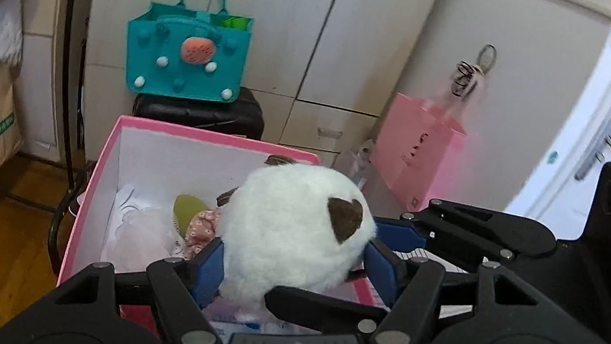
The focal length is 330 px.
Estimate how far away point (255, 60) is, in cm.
98.5
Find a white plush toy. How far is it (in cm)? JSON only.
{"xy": [297, 225], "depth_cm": 14.2}
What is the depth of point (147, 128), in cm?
28.9
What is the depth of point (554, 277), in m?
0.119
